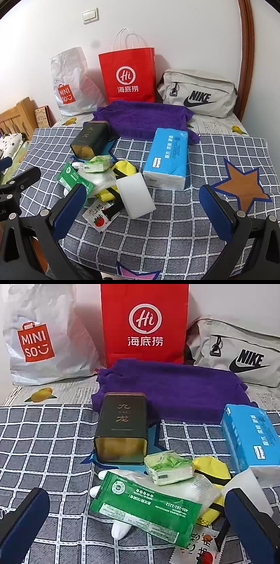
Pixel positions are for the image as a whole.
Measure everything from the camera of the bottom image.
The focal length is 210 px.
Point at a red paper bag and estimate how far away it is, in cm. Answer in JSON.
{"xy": [145, 319], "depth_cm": 49.5}
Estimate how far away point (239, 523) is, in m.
0.087
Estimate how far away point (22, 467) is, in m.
0.319
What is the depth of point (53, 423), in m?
0.397
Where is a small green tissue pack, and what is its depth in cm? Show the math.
Pixel: (168, 467)
Edges: (147, 472), (192, 462)
Size in the image = sqrt((192 - 147)^2 + (472 - 462)^2) = 46 px
Real size ≈ 6.0 cm
Depth = focal length * real size / size in the image = 210 * 6.0 / 46 = 27.4 cm
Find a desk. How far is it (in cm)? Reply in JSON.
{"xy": [11, 438], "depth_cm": 36.9}
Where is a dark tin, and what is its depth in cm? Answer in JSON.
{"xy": [121, 427], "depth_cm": 31.3}
